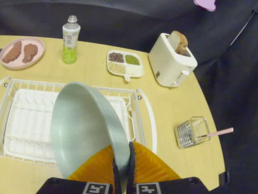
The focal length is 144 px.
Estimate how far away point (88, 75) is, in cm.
53.1
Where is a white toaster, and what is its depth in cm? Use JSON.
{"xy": [170, 62], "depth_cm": 52.7}
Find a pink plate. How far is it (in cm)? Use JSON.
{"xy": [22, 53], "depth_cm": 48.6}
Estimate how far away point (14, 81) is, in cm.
34.4
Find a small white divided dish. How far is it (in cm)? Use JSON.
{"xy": [125, 64], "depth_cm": 62.4}
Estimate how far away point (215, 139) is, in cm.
51.1
